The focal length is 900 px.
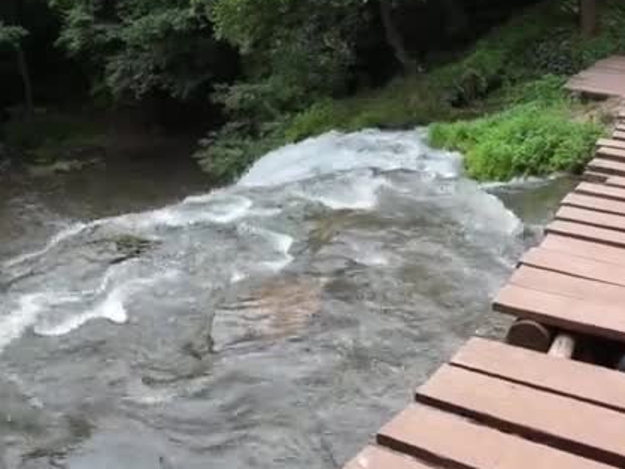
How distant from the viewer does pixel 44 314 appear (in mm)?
5717

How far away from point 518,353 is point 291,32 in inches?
416

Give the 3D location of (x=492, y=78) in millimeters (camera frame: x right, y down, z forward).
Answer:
(2455, -2122, 12192)

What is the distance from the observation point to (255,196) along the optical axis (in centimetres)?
810

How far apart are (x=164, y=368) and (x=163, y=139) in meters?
14.3

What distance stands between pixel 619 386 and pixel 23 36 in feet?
64.4

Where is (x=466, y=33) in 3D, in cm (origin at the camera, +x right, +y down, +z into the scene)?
(247, -323, 1444)

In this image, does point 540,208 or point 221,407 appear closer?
point 221,407

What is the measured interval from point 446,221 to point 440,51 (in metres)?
8.05

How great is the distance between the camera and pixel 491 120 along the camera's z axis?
9.58 metres

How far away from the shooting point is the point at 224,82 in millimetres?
16802

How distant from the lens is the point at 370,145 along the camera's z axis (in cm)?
1001

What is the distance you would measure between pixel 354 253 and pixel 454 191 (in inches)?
66.7

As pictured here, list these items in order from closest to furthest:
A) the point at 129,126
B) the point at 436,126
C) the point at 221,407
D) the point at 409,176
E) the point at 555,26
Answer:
the point at 221,407
the point at 409,176
the point at 436,126
the point at 555,26
the point at 129,126

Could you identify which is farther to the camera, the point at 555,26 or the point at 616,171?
the point at 555,26

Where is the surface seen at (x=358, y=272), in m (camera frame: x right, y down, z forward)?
(0.30, 0.25, 5.84)

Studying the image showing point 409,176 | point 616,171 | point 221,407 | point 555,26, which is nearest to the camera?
point 221,407

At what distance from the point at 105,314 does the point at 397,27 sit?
949 cm

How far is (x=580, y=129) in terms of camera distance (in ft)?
27.0

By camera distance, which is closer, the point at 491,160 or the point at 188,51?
the point at 491,160

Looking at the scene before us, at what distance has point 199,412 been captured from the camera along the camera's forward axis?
4.40 metres

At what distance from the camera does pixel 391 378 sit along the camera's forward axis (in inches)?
178

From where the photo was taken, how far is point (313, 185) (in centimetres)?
813
